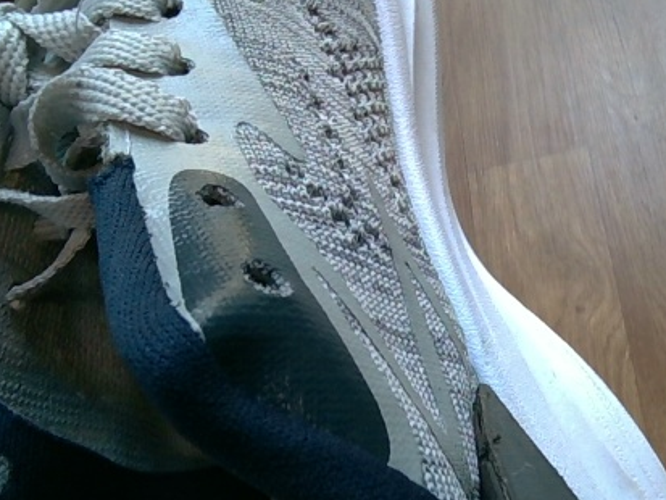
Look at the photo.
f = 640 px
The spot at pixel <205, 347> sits 6.3 cm from the camera.
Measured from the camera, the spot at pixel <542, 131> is 57.3 cm away.
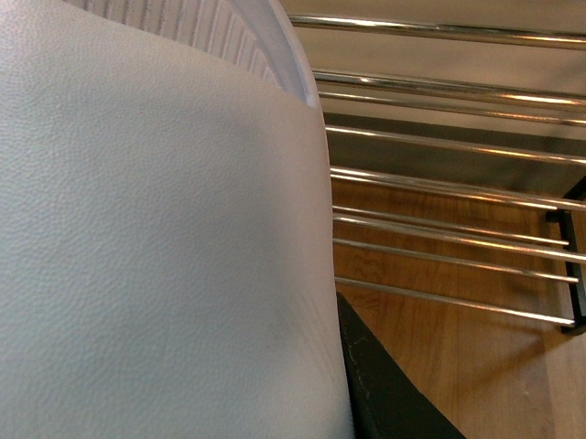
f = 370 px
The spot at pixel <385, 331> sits 52.3 cm from the camera.
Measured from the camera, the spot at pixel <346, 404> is 6.9 cm away.
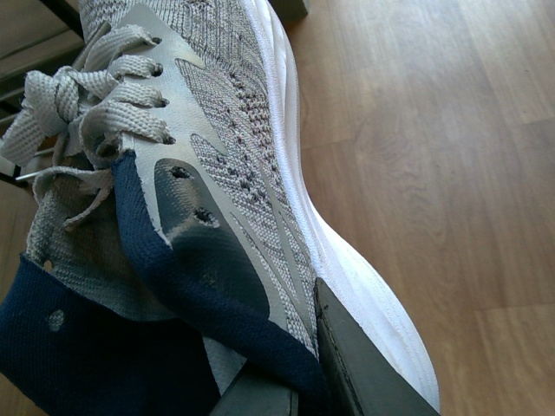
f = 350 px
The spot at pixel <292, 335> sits 6.8 cm from the camera.
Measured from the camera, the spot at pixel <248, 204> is 8.5 cm away.
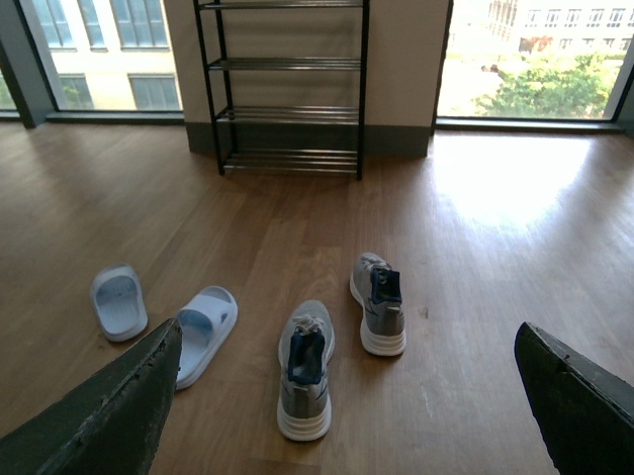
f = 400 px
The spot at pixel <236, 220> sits 117.8 cm from the camera.
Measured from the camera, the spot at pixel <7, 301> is 88.3 cm away.
